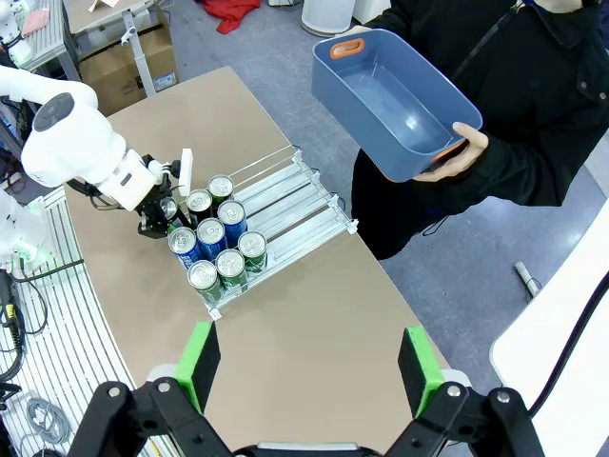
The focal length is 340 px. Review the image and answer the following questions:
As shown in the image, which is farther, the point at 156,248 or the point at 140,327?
the point at 156,248

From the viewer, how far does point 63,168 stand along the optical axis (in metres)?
0.390

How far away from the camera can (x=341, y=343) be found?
2.265ft

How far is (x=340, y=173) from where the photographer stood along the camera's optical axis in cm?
192.3

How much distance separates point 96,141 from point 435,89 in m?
0.571

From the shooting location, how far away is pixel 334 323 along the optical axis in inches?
27.73

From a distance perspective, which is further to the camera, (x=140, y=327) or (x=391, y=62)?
(x=140, y=327)

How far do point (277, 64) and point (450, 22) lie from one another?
190.3 centimetres

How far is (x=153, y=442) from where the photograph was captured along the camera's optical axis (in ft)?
2.214

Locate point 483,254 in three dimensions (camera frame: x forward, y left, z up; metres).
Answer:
(1.852, -1.077, -0.094)

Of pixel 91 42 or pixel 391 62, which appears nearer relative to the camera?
pixel 391 62

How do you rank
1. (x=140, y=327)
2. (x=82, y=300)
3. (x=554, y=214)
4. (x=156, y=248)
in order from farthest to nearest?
(x=554, y=214) → (x=82, y=300) → (x=156, y=248) → (x=140, y=327)

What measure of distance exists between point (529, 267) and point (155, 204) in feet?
7.091

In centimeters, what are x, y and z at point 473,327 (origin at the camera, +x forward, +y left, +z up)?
(168.9, -93.7, -48.5)

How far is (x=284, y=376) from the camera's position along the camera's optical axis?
0.653 m

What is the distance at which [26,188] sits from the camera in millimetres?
1630

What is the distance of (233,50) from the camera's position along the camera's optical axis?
2.209 meters

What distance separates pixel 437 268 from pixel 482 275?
1.036 feet

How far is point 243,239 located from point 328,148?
4.894ft

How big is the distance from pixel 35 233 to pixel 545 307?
146.1 cm

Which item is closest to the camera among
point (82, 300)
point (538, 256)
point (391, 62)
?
point (391, 62)

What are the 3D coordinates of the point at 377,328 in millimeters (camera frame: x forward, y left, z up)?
(708, -159, -193)

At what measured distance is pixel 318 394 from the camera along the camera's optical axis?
2.117 ft
